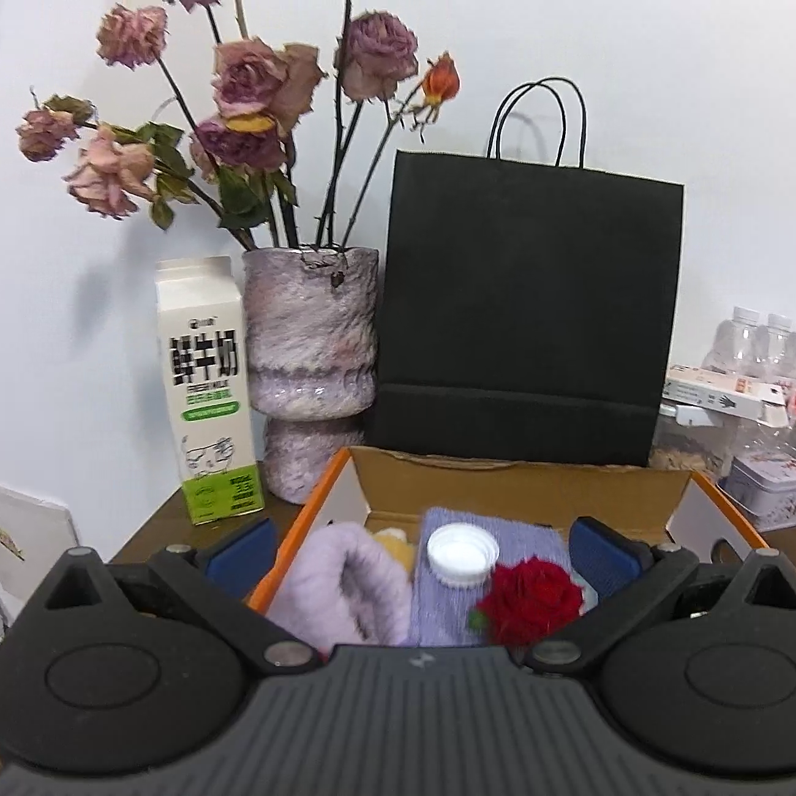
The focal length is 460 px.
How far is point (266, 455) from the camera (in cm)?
43.5
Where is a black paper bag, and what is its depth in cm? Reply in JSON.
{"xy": [526, 316], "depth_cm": 36.5}
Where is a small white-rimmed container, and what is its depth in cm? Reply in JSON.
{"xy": [461, 551], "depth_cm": 24.9}
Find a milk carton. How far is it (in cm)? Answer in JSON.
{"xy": [199, 302], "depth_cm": 33.0}
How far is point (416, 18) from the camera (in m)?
0.367
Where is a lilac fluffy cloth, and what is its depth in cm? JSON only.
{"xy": [342, 589], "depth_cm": 22.4}
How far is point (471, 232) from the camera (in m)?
0.349
